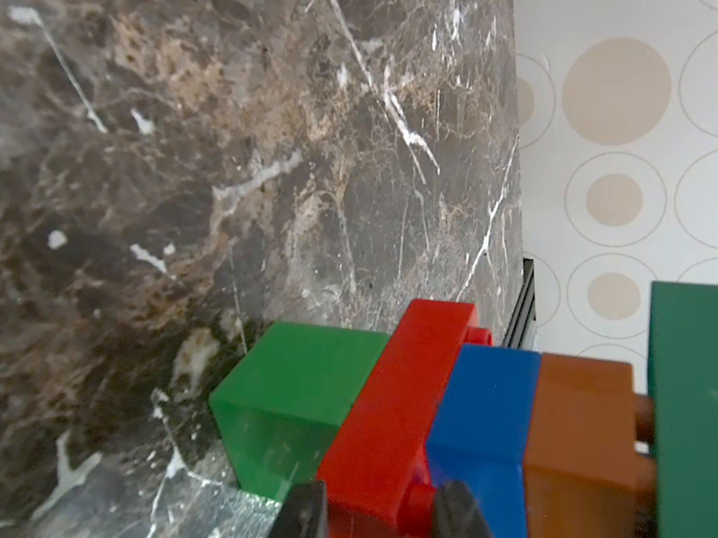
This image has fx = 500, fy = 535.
1. From the camera, how far is the surface at (490, 388), in millimetres? Answer in a sentence.
The surface at (490, 388) has a depth from the camera of 113 mm.
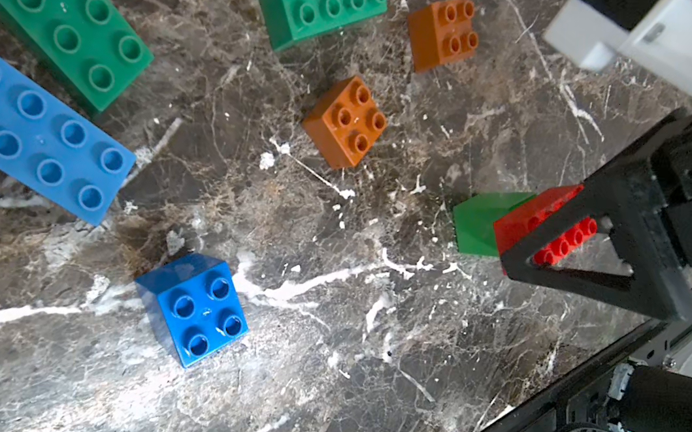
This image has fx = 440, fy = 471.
2. From the camera, how far is the surface at (271, 417), in millimetres? Answer in a sentence.
The surface at (271, 417) has a depth from the camera of 235 mm.
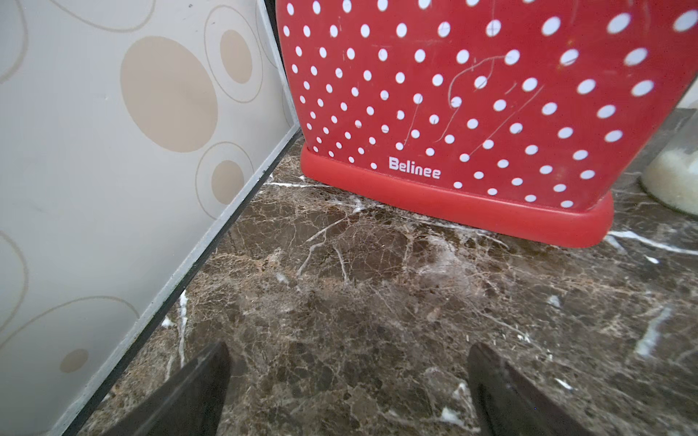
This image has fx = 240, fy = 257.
3. From the camera, how far is the surface at (506, 376), in millimetres? Answer in a sentence.
The surface at (506, 376) has a depth from the camera of 74 mm.
